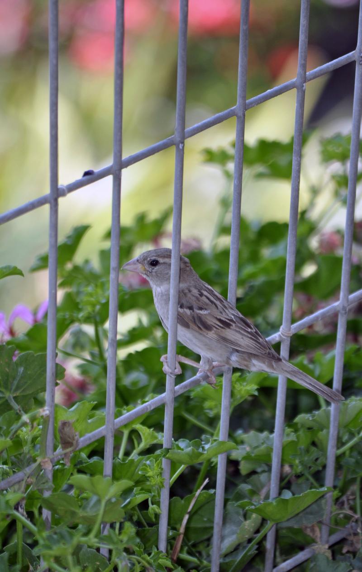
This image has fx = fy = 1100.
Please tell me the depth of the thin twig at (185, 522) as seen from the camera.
23.8 in
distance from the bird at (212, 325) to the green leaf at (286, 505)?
4.7 in
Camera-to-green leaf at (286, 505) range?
22.8 in
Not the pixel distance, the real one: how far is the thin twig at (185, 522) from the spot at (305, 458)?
3.2 in
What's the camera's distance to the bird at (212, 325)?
25.5 in
